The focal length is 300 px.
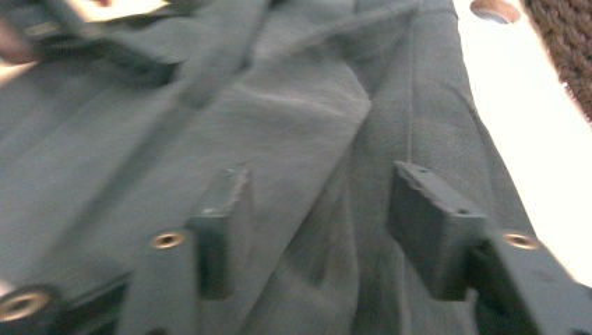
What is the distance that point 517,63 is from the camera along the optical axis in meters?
0.265

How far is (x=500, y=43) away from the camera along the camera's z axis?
27.8 centimetres

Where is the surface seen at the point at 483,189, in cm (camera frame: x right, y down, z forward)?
(11.7, 1.4, 18.8)

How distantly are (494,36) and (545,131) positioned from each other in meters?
0.111

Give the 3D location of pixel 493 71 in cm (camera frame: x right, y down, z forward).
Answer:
(17.1, -8.2, 26.0)

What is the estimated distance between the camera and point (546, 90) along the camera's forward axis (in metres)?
0.249

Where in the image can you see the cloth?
(314, 140)

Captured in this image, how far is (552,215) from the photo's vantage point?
19.4 cm

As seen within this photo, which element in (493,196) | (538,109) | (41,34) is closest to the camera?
(41,34)

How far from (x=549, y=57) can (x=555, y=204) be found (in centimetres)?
15.1

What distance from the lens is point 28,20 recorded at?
0.158 metres

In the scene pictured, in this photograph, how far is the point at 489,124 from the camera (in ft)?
0.758

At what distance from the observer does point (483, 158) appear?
199 mm

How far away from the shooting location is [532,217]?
194mm

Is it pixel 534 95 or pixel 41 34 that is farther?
pixel 534 95

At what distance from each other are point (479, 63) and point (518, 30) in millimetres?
69

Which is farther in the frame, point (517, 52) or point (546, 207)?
point (517, 52)

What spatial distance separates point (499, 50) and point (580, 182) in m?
0.135
